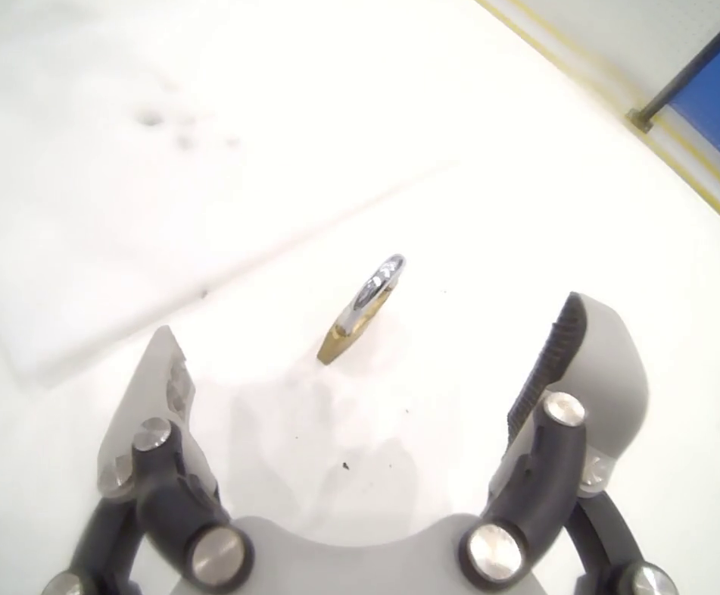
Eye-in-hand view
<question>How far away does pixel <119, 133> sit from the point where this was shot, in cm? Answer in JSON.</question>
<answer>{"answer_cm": 20.9}</answer>
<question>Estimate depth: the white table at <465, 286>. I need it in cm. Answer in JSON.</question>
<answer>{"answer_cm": 22.3}</answer>
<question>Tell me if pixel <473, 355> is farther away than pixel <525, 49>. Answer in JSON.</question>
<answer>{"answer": false}</answer>
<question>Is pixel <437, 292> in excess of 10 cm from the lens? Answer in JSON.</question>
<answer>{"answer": true}</answer>
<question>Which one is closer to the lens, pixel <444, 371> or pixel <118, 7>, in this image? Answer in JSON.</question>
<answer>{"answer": "pixel <444, 371>"}</answer>
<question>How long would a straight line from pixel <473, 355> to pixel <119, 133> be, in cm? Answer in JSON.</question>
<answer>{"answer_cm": 24.0}</answer>
